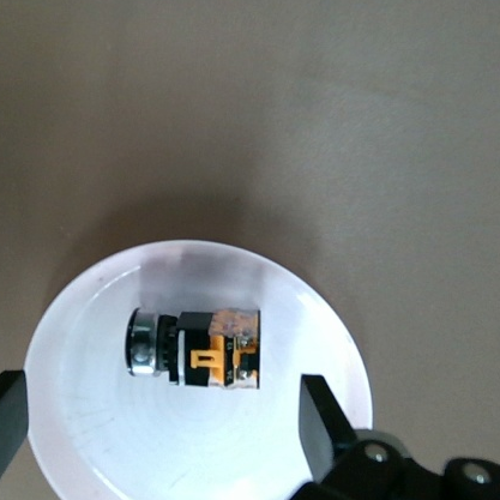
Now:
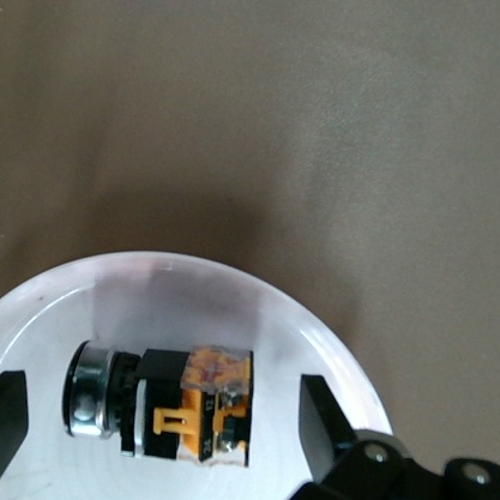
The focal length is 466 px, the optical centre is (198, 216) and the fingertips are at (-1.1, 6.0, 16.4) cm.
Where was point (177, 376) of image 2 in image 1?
[205, 327]
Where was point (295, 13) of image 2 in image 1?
[278, 59]
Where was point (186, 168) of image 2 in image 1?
[204, 177]
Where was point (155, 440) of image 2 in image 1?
[192, 373]
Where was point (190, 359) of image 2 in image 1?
[213, 317]
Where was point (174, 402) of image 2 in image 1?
[204, 345]
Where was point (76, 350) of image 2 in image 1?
[131, 315]
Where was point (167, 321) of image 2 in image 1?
[195, 290]
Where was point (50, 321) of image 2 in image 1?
[109, 296]
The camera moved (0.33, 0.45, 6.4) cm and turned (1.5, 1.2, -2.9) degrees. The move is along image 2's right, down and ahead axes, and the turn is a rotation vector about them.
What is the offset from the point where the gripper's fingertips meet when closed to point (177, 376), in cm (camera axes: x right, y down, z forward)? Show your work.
Same point in image 1: (205, 327)
Lens distortion: small
With the camera's turn undone = (205, 327) rotated by (-1.5, -1.2, 2.9) degrees = (189, 340)
Parallax in y = 340 - 376 = -36 px
Pixels from centre = 340 - 216 = 124 px
Depth = (focal length * move down - pixels from centre * move ahead) / parallax = (466 * 0.45 - 124 * 6.4) / (-36) = (209.7 - 793.6) / (-36) = -583.9 / (-36) = 16.2 cm
Right of the camera = (x - centre x) * depth / focal length = (177 - 198) * 16.2 / 466 = -0.7 cm
Down from the camera = (y - centre y) * depth / focal length = (376 - 216) * 16.2 / 466 = 5.6 cm
Offset = (right, down, depth) - fingertips = (-0.7, 5.6, 16.2) - (-1.1, 6.0, 16.4) = (0.4, -0.4, -0.2) cm
Would closing now pinch that exact spot? yes
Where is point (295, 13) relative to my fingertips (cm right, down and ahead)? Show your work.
Same point in image 1: (278, 59)
Lens distortion: small
With the camera's turn undone = (278, 59) rotated by (-1.5, -1.2, 2.9) degrees = (275, 77)
Parallax in y = 77 - 13 = 64 px
Pixels from centre = 77 - 216 = -139 px
Depth = (focal length * move down - pixels from centre * move ahead) / parallax = (466 * 0.45 - (-139) * 6.4) / 64 = (209.7 - (-889.6)) / 64 = 1099.3 / 64 = 17.2 cm
Right of the camera = (x - centre x) * depth / focal length = (295 - 198) * 17.2 / 466 = 3.6 cm
Down from the camera = (y - centre y) * depth / focal length = (13 - 216) * 17.2 / 466 = -7.5 cm
Offset = (right, down, depth) - fingertips = (3.6, -7.5, 17.2) - (-1.1, 6.0, 16.4) = (4.7, -13.5, 0.8) cm
Would closing now pinch that exact spot? no
